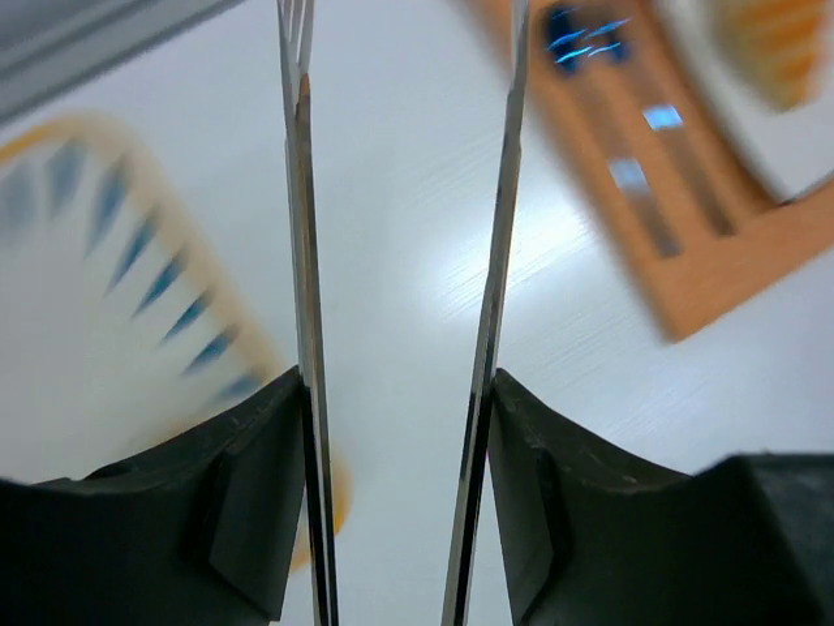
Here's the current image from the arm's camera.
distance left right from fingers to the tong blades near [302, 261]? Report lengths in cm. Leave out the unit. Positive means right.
-7.9
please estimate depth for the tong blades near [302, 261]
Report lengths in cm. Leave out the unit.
37.3
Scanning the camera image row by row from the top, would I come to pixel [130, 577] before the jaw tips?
no
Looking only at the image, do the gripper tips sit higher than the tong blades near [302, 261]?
no
